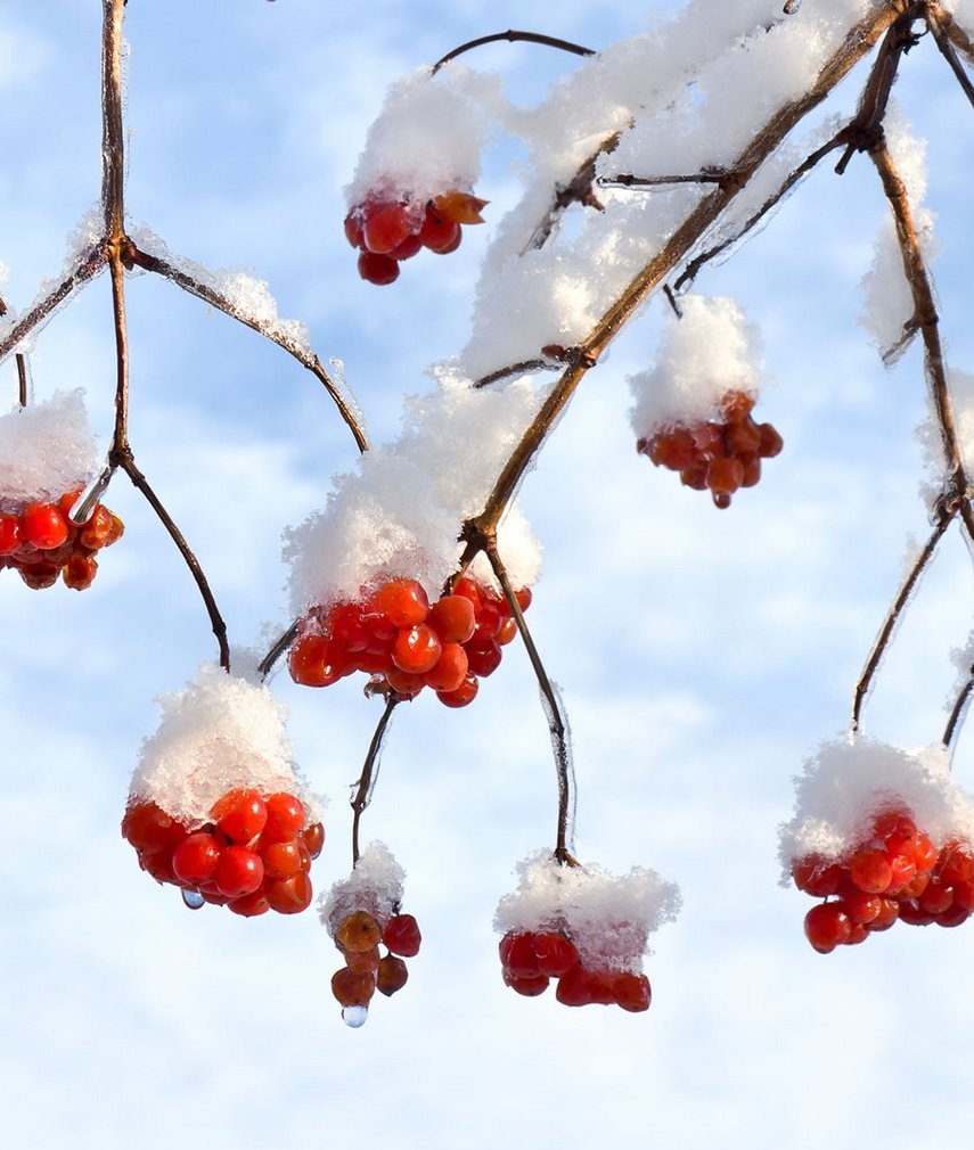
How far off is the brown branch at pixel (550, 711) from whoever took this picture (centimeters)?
36.4 centimeters
